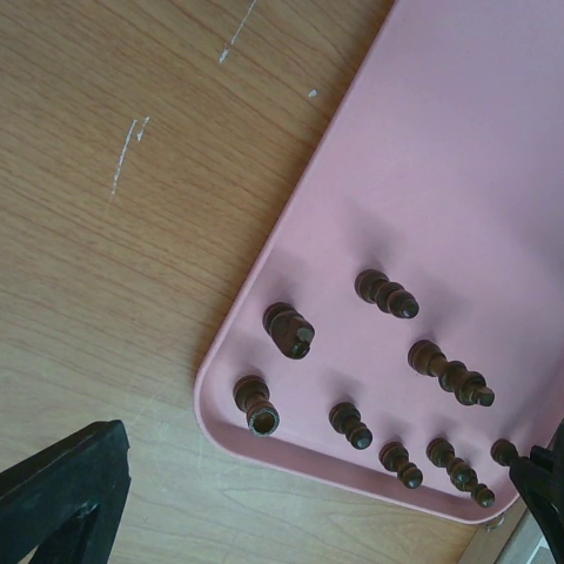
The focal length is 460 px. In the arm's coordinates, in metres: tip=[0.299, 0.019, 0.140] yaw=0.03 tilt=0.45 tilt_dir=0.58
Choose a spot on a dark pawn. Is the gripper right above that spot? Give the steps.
Dark pawn: at (346, 422)
Spot straight below the gripper: (240, 315)
Error right in the image ≈ 0.050 m
Error up in the image ≈ -0.063 m
Image right, in the arm's axes = (cos(yaw), sin(yaw)) = (cos(0.03), sin(0.03)) = (1.000, 0.030)
Image up, in the arm's axes = (-sin(yaw), cos(yaw)) = (-0.030, 1.000)
Move = error right × image right + error up × image up = 0.050 × (1.000, 0.030) + (-0.063) × (-0.030, 1.000) = (0.052, -0.061) m
New position = tip + move = (0.299, 0.019) + (0.052, -0.061) = (0.351, -0.042) m
Distance to move = √(0.052² + (-0.061)²) = 0.080 m
Lined up (within 0.02 m)? 0.080 ≥ 0.02, so no
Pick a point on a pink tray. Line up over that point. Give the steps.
Pink tray: at (512, 149)
Spot straight below the gripper: (240, 315)
Error right in the image ≈ 0.150 m
Error up in the image ≈ 0.073 m
Image right, in the arm's axes = (cos(yaw), sin(yaw)) = (cos(0.03), sin(0.03)) = (1.000, 0.030)
Image up, in the arm's axes = (-sin(yaw), cos(yaw)) = (-0.030, 1.000)
Move = error right × image right + error up × image up = 0.150 × (1.000, 0.030) + 0.073 × (-0.030, 1.000) = (0.148, 0.077) m
New position = tip + move = (0.299, 0.019) + (0.148, 0.077) = (0.447, 0.096) m
Distance to move = √(0.148² + 0.077²) = 0.167 m
Lined up before moving (within 0.02 m)? 0.167 ≥ 0.02, so no
